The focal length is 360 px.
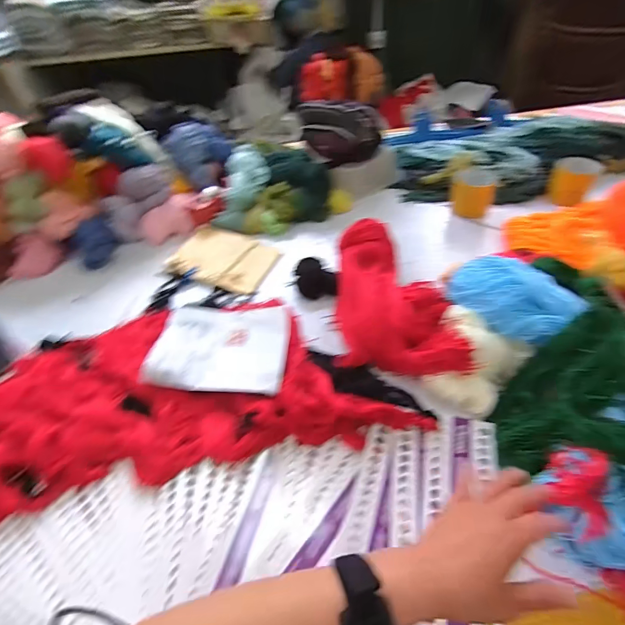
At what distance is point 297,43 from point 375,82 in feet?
1.755

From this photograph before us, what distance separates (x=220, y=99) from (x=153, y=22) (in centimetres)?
48.7

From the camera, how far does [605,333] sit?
0.449m

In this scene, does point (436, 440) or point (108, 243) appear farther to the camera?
point (108, 243)

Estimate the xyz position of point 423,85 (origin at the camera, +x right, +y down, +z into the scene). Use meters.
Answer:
(0.747, -1.527, 2.460)

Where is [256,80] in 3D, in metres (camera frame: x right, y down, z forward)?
(-0.332, -1.386, 2.182)

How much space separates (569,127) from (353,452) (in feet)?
3.448

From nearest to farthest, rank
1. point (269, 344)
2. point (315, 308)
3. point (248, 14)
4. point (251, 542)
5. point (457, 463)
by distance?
point (251, 542) < point (457, 463) < point (269, 344) < point (315, 308) < point (248, 14)

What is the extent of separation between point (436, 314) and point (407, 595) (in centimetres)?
38.0

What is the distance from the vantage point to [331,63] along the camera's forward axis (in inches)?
82.79

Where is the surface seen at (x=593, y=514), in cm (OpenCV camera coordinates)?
(29.3, 21.1, 38.1)

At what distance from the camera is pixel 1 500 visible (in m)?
0.456

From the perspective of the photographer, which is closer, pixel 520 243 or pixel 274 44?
pixel 520 243

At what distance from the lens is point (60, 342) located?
25.43 inches

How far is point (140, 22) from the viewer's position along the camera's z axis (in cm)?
195.5

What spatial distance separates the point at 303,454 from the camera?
0.487 metres

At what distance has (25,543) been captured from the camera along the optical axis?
0.439 meters

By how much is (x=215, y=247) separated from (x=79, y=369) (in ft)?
1.144

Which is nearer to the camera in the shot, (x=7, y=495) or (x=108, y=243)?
(x=7, y=495)

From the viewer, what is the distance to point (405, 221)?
86.7 centimetres

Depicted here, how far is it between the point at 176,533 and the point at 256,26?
2.318 m

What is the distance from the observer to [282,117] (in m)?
2.012

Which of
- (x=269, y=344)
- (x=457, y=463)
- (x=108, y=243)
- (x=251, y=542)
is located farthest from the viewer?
(x=108, y=243)
